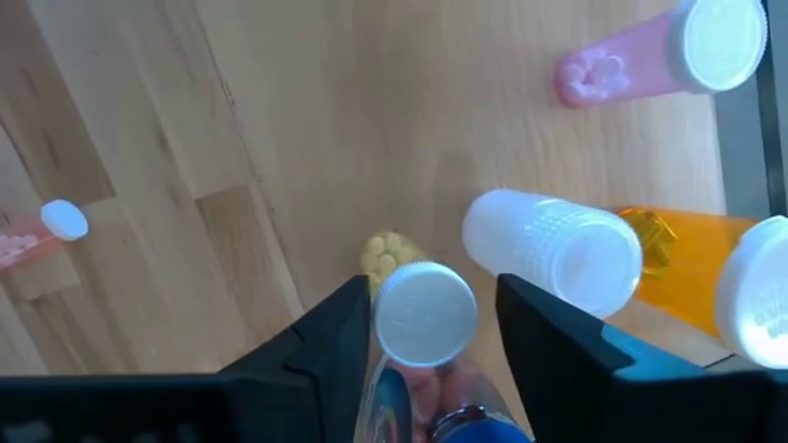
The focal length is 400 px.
In a mirror-image copy of this photo, is the pink bottle at (x=33, y=238) to the right or left of the white cap at (x=425, y=303)?
=> Right
Suppose scene points in front of the lens get negative z values. Which object's z is the minimum of the two, the pink bottle at (x=33, y=238) or the white cap at (x=425, y=303)?
=> The pink bottle
Quick one: tapping the white cap at (x=425, y=303) to move it nearer the pink bottle at (x=33, y=238). right or left side, as seen in the image?
=> Right
In a depth map from this camera where larger values mean farther, would the pink bottle at (x=33, y=238) have a larger value than the white cap at (x=425, y=303)?
=> Yes
